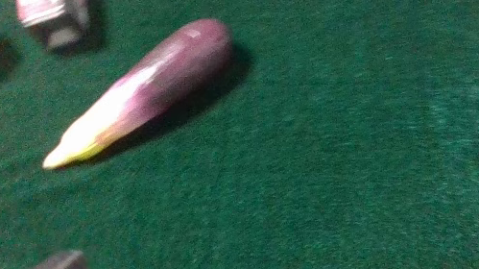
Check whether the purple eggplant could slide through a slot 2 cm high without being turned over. nope
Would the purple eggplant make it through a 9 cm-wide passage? yep
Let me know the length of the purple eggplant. 18 cm
